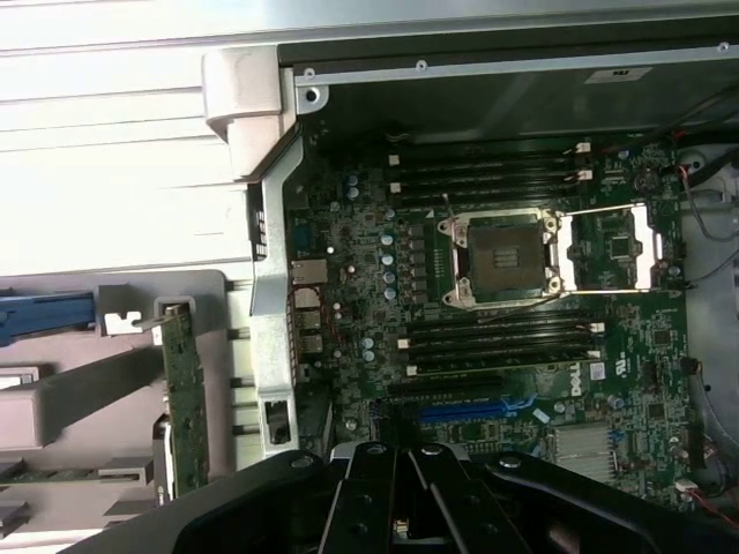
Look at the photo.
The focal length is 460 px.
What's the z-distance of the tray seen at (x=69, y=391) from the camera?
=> 0.255 meters
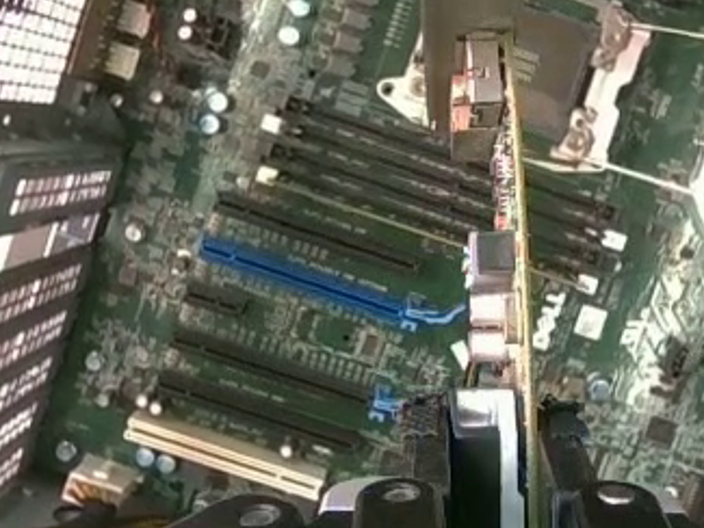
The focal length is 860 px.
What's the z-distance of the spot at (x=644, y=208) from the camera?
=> 0.356 meters
